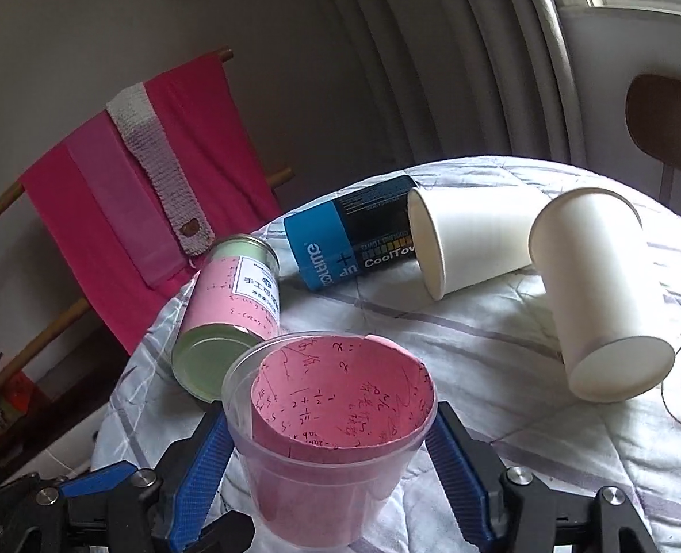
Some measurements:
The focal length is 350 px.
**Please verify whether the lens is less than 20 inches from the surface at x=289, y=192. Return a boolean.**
false

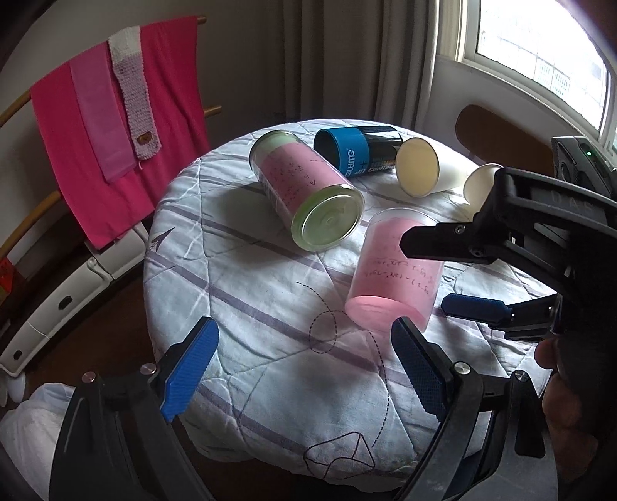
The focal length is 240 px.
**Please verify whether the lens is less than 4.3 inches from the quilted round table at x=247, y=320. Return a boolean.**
false

